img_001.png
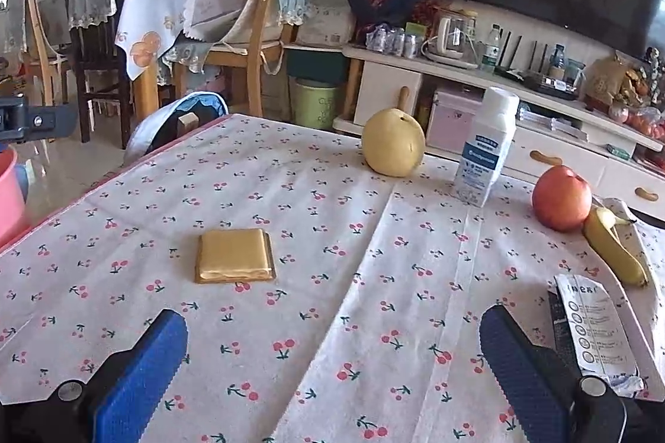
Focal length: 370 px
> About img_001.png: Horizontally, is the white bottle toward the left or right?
right
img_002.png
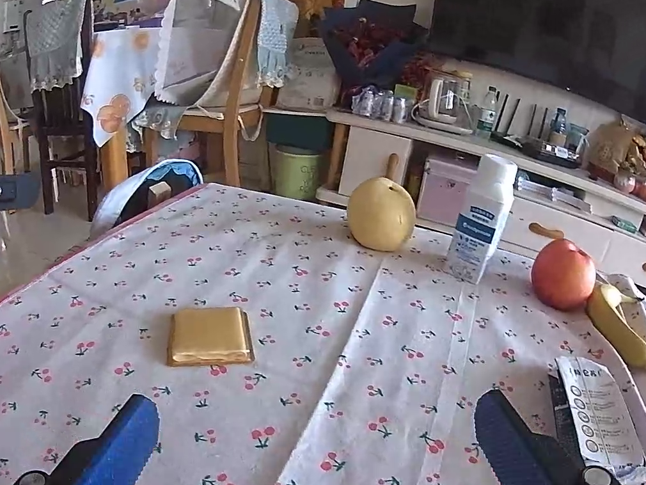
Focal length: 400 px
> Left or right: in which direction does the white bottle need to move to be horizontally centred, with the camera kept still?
left
